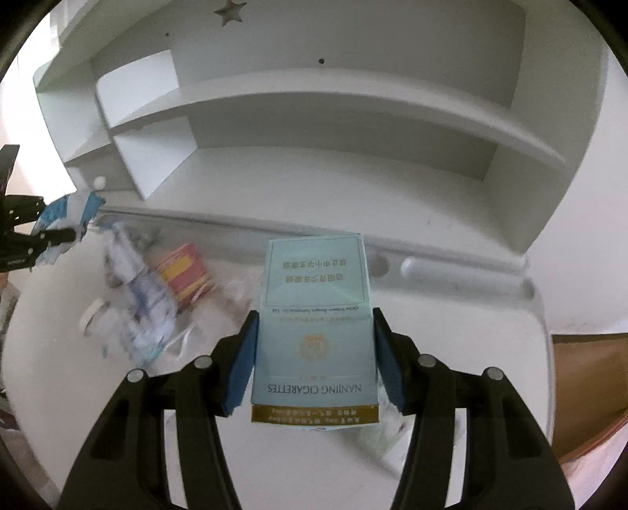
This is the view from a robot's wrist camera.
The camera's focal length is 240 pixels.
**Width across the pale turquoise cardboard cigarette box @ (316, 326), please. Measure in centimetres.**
5.9 cm

